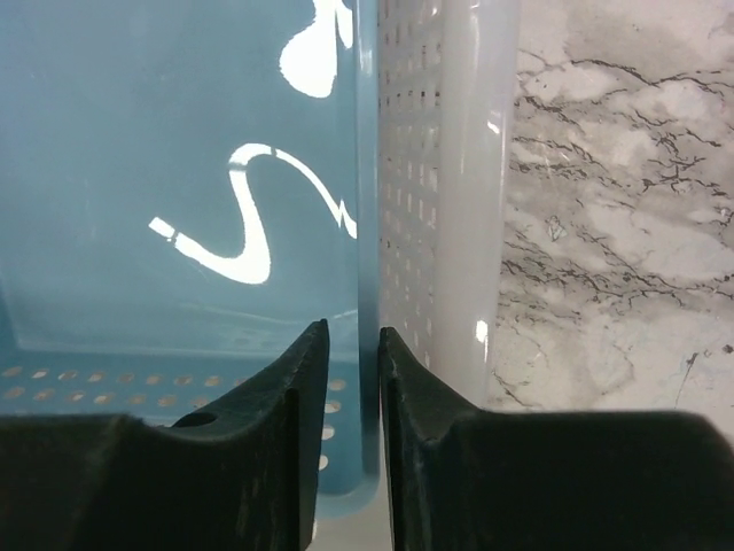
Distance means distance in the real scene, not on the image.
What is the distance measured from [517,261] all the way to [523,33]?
0.097m

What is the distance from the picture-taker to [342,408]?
0.622ft

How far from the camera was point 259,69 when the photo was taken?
190mm

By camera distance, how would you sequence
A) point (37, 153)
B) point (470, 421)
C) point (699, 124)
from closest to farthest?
point (470, 421) < point (699, 124) < point (37, 153)

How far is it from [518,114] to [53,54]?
206 millimetres

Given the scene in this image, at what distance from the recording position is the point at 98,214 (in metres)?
0.215

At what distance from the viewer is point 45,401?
0.672 feet

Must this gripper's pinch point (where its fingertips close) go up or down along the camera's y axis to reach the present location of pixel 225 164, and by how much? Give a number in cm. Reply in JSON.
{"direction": "up", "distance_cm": 7.1}

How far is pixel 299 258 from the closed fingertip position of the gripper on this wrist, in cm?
7.8

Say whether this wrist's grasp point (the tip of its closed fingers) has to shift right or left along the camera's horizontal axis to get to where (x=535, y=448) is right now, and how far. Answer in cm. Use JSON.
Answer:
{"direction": "right", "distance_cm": 1.8}

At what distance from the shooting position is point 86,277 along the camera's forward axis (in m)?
0.225

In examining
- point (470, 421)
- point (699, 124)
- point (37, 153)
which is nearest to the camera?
point (470, 421)

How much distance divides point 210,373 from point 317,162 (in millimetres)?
116

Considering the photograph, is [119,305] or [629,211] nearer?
[629,211]

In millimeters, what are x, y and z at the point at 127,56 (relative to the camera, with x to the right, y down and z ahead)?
(-106, -96, 193)

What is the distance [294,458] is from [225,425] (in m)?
0.015

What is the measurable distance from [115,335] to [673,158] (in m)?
0.280

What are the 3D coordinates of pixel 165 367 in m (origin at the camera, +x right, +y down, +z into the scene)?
(-0.103, 0.045, 0.225)

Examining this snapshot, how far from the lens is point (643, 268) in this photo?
8.23 inches

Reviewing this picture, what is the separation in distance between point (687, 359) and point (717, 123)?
11.2 centimetres

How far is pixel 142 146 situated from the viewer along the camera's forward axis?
204mm

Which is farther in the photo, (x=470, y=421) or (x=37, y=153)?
(x=37, y=153)

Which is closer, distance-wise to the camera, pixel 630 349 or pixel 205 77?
pixel 205 77

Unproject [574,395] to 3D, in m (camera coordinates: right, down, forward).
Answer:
(0.106, 0.061, 0.233)

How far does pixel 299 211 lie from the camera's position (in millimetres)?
208

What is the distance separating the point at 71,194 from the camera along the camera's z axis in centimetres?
21.3

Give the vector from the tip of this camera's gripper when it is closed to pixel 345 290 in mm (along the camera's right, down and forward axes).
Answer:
(-6, -14, 69)
